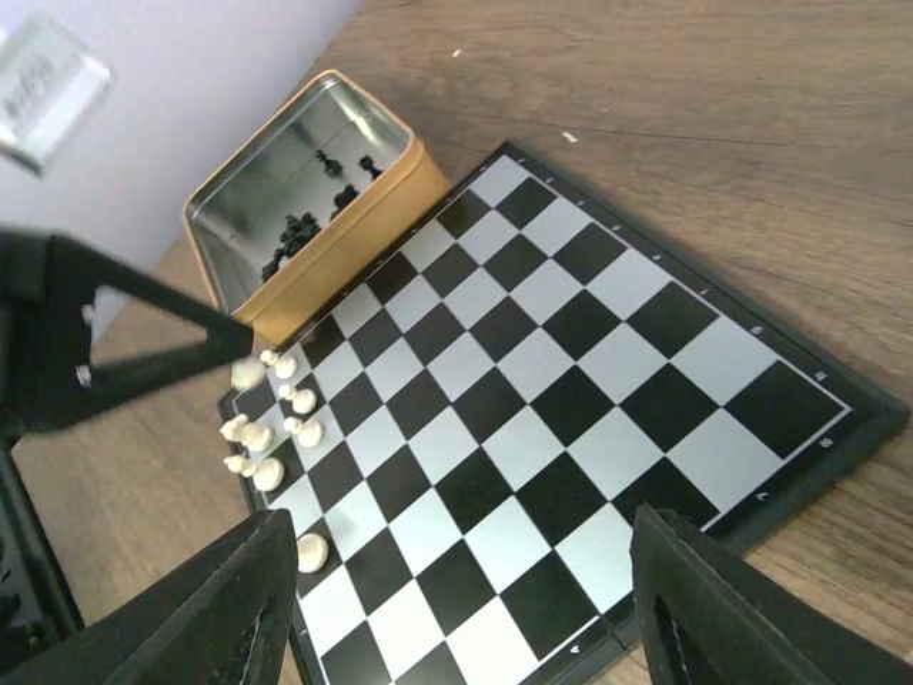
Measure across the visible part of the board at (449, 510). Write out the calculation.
True size ≈ 27.9 cm
Edge pixels: (296, 649), (712, 276)
Size in pixels = √((712 - 296)² + (649 - 276)²) = 559 px
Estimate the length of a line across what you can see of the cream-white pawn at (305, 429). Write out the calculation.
True size ≈ 2.3 cm
Edge pixels: (293, 417), (318, 442)
Size in pixels = √((318 - 293)² + (442 - 417)²) = 35 px
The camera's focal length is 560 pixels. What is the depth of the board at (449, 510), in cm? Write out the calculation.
Distance = focal length × true size / size in pixels = 560 × 27.9 / 559 = 27.9 cm
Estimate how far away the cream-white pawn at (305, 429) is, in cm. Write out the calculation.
Distance = focal length × true size / size in pixels = 560 × 2.3 / 35 = 36.8 cm
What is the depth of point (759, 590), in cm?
6.5
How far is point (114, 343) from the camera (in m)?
0.546
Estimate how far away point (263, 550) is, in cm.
8.6
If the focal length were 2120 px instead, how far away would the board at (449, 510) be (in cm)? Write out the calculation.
Distance = focal length × true size / size in pixels = 2120 × 27.9 / 559 = 105.8 cm
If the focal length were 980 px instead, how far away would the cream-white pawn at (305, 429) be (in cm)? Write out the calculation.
Distance = focal length × true size / size in pixels = 980 × 2.3 / 35 = 64.4 cm
